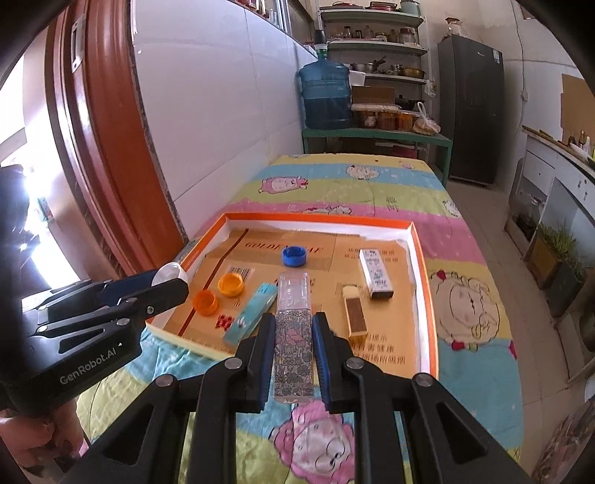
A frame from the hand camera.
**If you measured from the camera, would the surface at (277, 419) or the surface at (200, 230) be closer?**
The surface at (277, 419).

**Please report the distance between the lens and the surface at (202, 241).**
31.9 cm.

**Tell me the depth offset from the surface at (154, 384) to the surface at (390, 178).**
44.1 cm.

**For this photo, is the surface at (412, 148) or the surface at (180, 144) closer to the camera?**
The surface at (180, 144).

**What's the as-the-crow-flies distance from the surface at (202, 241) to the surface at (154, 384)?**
28.1 cm.

